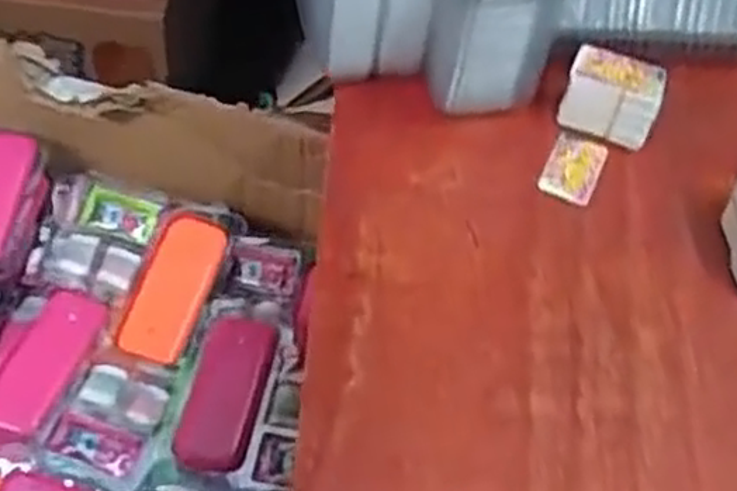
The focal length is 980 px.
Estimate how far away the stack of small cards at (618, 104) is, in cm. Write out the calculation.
Opposite edges: (567, 84), (659, 112)
Real span ≈ 5.8 cm
Span in the image = sqrt((659 - 567)^2 + (112 - 84)^2) = 96 px
Distance = focal length * real span / span in the image = 980 * 5.8 / 96 = 59.2 cm
